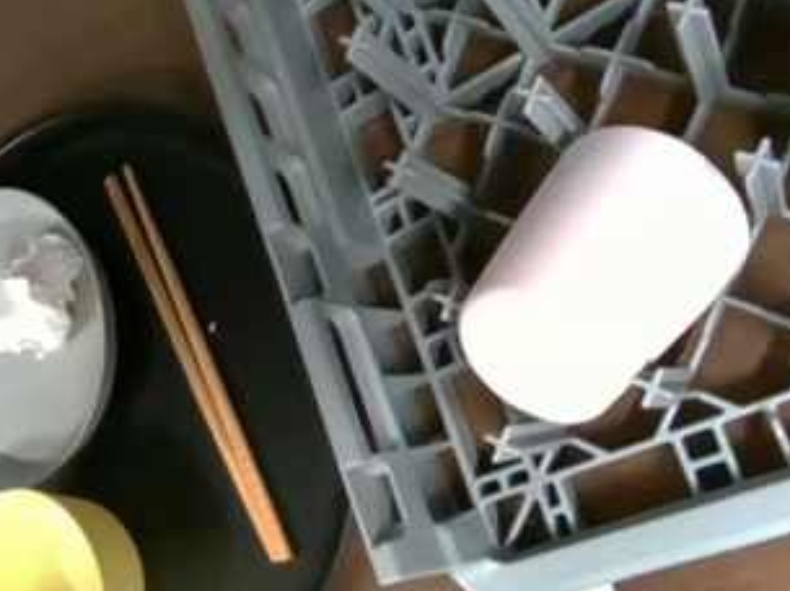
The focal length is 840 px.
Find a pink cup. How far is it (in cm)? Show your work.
Location: (599, 270)
Endpoints: (483, 382), (706, 158)
Apparent size = sqrt((706 - 483)^2 + (382 - 158)^2) = 316 px
Real size: about 10.4 cm
Distance from the camera = focal length * real size / apparent size = 840 * 10.4 / 316 = 27.6 cm
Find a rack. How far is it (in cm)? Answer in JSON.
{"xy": [379, 400], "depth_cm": 33.7}
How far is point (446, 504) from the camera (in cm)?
36.7
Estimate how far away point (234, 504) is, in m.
0.452
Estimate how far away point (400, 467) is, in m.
0.327
